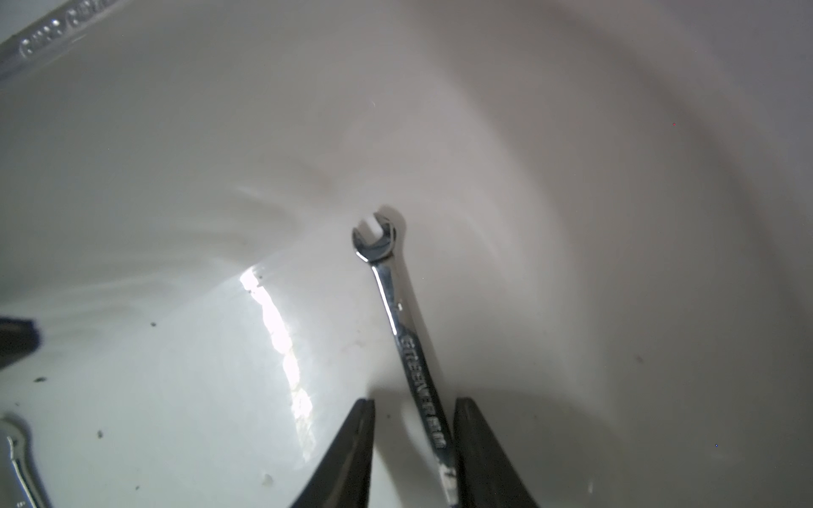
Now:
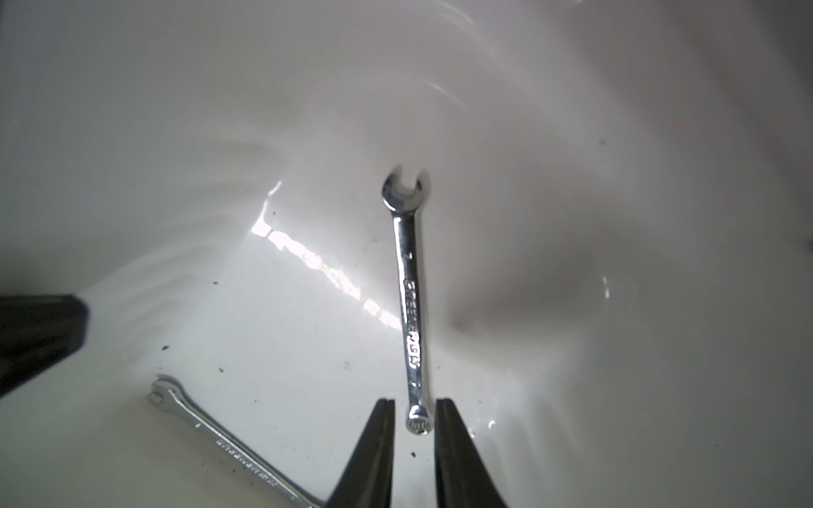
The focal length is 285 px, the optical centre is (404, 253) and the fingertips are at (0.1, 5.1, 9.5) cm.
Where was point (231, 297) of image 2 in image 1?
[161, 347]
